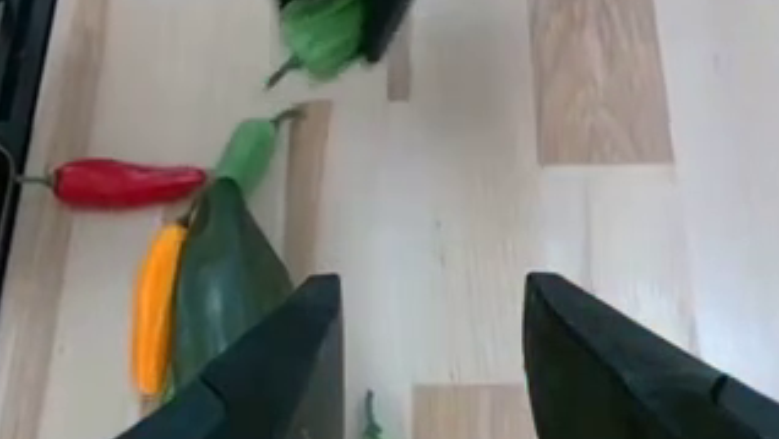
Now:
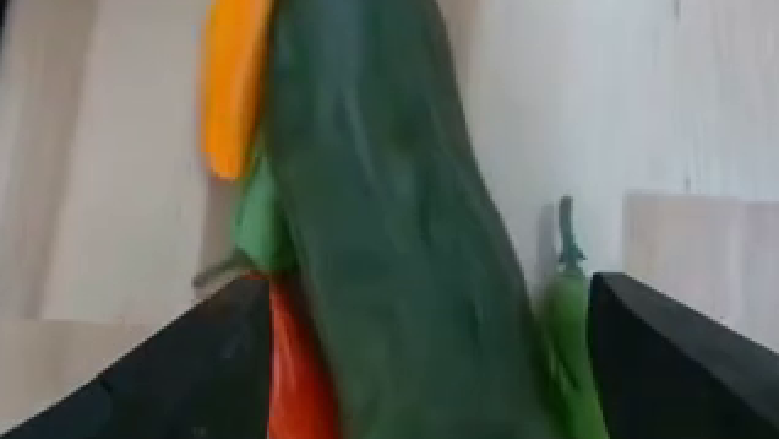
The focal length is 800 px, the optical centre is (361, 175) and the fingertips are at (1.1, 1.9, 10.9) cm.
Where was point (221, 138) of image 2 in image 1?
[146, 368]
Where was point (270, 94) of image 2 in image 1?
[174, 341]
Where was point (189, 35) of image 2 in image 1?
[126, 294]
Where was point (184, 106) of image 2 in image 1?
[123, 344]
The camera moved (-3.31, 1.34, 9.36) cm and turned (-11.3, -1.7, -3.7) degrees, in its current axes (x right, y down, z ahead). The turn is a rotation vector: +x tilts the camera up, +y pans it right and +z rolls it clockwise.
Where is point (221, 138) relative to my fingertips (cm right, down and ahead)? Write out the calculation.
Match in image 1: (146, 368)
Lens distortion: small
Corrected for the turn = (146, 368) rotated by (11.3, 1.7, 3.7) degrees = (170, 193)
Shift in y = 193 - 138 = 55 px
Pixels from centre = 193 - 175 = 18 px
Depth = (focal length · move down - pixels from centre · move ahead) / shift = (800 · 1.34 - 18 · 9.36) / 55 = (1072 - 168.48) / 55 = 903.52 / 55 = 16.4 cm
Right of the camera = (x - centre x) · depth / focal length = (221 - 361) · 16.4 / 800 = -2.9 cm
Down from the camera = (y - centre y) · depth / focal length = (138 - 175) · 16.4 / 800 = -0.8 cm
From the fingertips = (right, down, depth) - fingertips = (-2.9, -0.8, 16.4) - (1.1, 1.9, 10.9) = (-4.0, -2.7, 5.5) cm
Between the fingers? no
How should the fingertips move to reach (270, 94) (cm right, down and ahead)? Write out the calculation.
Match in image 1: (174, 341)
Lens distortion: small
Corrected for the turn = (174, 341) rotated by (11.3, 1.7, 3.7) degrees = (197, 169)
Shift in y = 169 - 94 = 75 px
Pixels from centre = 169 - 175 = -6 px
Depth = (focal length · move down - pixels from centre · move ahead) / shift = (800 · 1.34 - (-6) · 9.36) / 75 = (1072 - (-56.16)) / 75 = 1128.16 / 75 = 15.0 cm
Right of the camera = (x - centre x) · depth / focal length = (270 - 361) · 15.0 / 800 = -1.7 cm
Down from the camera = (y - centre y) · depth / focal length = (94 - 175) · 15.0 / 800 = -1.5 cm
From the fingertips = (right, down, depth) - fingertips = (-1.7, -1.5, 15.0) - (1.1, 1.9, 10.9) = (-2.8, -3.4, 4.1) cm
Between the fingers? no
